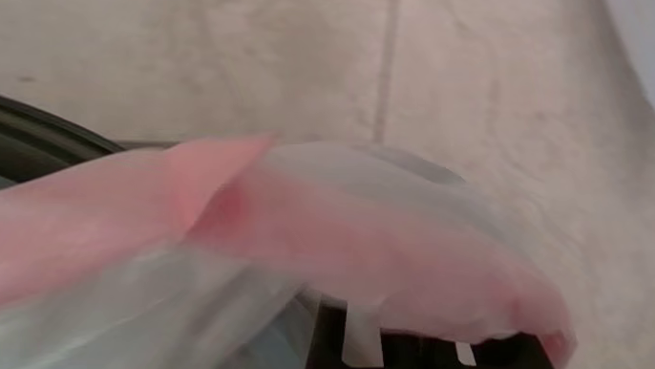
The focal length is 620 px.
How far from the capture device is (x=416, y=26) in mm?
359

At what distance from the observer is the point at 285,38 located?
367 millimetres

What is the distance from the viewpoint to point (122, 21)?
0.38m

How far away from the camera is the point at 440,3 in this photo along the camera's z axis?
0.36 m

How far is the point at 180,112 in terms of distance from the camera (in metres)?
0.38

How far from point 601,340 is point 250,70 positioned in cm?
27.0

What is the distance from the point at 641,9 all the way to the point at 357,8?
0.15 m

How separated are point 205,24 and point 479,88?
0.546ft

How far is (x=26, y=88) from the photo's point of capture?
0.39 metres

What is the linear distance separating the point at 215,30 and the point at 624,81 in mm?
242

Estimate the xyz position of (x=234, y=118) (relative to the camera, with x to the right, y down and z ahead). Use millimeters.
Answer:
(-56, -40, 376)

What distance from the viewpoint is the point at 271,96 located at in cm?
37.2

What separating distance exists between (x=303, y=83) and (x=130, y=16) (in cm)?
11.2

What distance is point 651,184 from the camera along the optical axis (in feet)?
1.16

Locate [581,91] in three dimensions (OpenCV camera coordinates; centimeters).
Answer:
(14.7, -5.4, 35.3)

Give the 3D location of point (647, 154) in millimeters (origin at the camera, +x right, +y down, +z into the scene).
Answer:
(187, -18, 353)

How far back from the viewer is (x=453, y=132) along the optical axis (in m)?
0.36

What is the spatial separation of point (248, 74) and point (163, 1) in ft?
0.22
